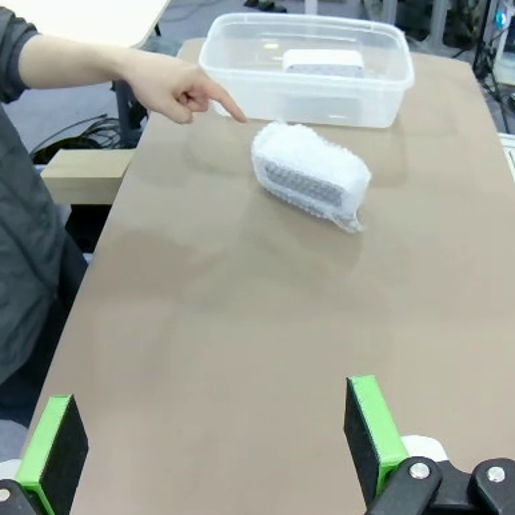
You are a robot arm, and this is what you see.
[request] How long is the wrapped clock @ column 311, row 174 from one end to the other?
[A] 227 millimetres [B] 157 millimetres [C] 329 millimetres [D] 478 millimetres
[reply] B
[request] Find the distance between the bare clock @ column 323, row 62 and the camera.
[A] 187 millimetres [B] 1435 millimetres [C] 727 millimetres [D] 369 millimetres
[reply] C
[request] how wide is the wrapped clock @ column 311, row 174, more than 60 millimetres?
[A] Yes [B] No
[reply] A
